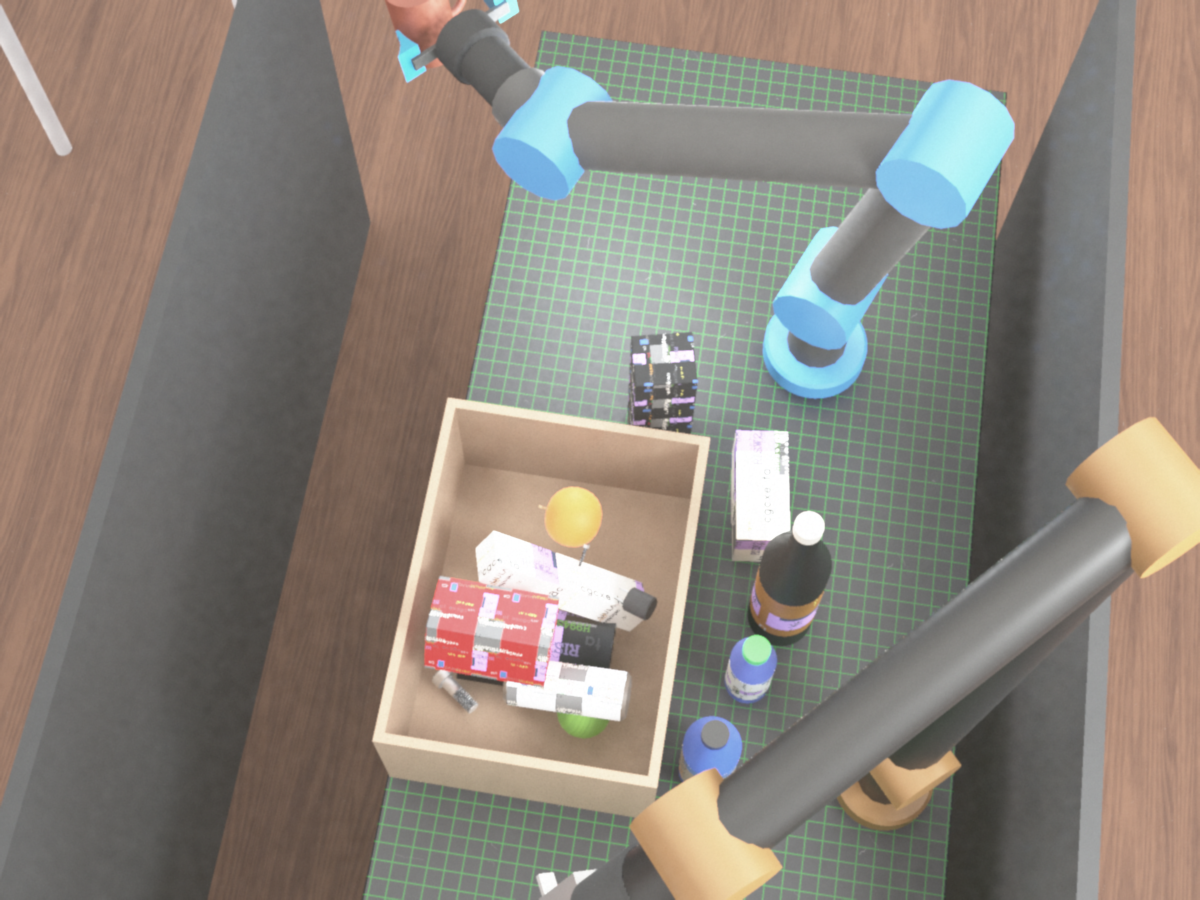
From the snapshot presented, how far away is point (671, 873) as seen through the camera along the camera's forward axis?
4.300 feet

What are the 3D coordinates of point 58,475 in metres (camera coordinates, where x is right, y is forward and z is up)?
(-0.867, 2.761, -0.041)

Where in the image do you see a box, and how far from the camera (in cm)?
(491, 631), 180.7 cm

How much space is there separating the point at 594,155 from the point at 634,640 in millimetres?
572

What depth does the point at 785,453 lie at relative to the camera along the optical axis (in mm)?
2031

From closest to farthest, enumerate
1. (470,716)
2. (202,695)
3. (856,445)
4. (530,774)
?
(530,774)
(470,716)
(856,445)
(202,695)

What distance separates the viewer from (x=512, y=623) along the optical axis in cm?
181.7

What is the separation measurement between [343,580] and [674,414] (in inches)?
34.81

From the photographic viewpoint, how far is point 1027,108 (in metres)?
3.044

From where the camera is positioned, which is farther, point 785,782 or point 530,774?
point 530,774

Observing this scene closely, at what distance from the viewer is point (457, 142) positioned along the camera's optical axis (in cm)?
301.0

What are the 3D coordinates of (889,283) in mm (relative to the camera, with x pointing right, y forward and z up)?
(370, 2206, 213)

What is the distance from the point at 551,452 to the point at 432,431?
801 mm

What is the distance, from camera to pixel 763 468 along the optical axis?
2.023m

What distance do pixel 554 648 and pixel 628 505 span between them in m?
0.223

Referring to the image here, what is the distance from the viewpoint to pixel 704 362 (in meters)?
2.161

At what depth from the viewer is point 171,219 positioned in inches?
116.01

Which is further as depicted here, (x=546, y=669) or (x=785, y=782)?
(x=546, y=669)
